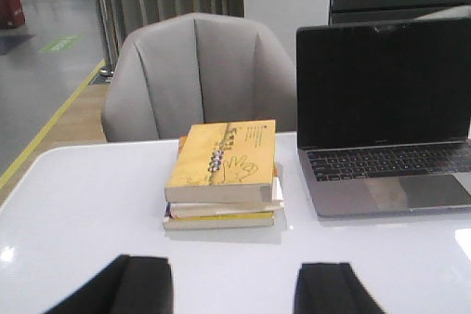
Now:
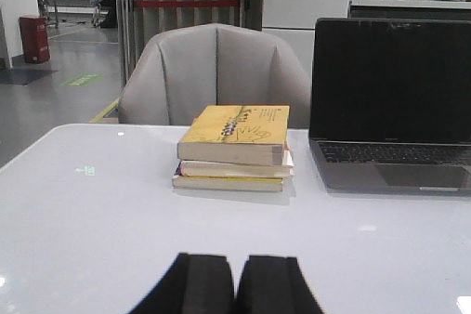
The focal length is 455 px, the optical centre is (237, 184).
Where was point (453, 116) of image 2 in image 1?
[443, 113]
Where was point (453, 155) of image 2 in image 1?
[444, 158]
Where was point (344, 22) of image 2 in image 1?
[326, 30]
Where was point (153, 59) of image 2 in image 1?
[132, 61]
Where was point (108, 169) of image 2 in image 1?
[98, 210]
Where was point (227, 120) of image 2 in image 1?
[212, 148]
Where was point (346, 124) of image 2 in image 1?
[334, 131]
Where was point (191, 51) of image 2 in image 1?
[170, 46]
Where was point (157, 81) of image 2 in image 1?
[138, 82]
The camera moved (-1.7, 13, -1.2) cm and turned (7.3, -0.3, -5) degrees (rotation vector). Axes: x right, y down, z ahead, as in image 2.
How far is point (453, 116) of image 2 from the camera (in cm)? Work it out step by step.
Same point in image 1: (443, 113)
Lens distortion: small
With the camera's turn undone = (443, 113) rotated by (-7.3, 0.3, 5) degrees = (447, 189)
Shift in y = 189 - 116 = 73 px
Pixels from centre = 189 - 184 = 5 px
Depth = (focal length * move down - pixels from centre * move ahead) / shift = (455 * 13 - 5 * (-1.2)) / 73 = (5915 - (-6)) / 73 = 5921 / 73 = 81.1 cm
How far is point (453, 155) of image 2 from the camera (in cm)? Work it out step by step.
Same point in image 1: (444, 158)
Lens distortion: small
With the camera's turn undone = (444, 158) rotated by (-7.3, 0.3, 5) degrees = (447, 234)
Shift in y = 234 - 155 = 79 px
Pixels from centre = 234 - 184 = 50 px
Depth = (focal length * move down - pixels from centre * move ahead) / shift = (455 * 13 - 50 * (-1.2)) / 79 = (5915 - (-60)) / 79 = 5975 / 79 = 75.6 cm
